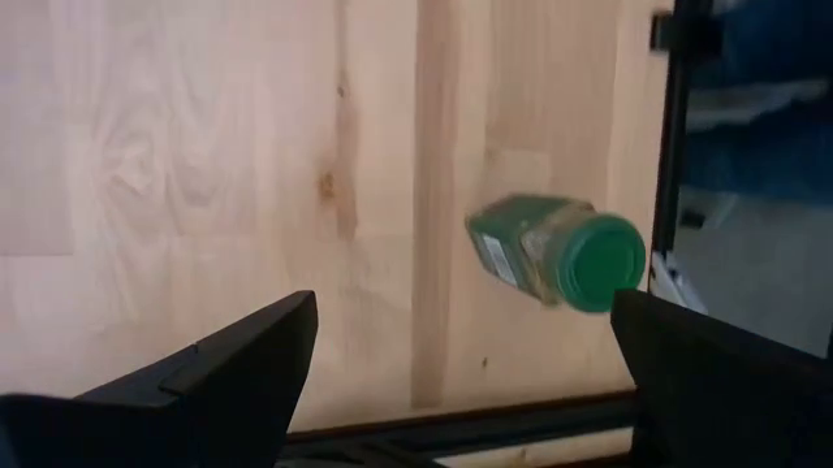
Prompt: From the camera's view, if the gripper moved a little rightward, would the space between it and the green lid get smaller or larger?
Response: smaller

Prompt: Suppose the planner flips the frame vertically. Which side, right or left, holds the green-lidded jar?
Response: right

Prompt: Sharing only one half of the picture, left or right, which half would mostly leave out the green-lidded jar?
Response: left

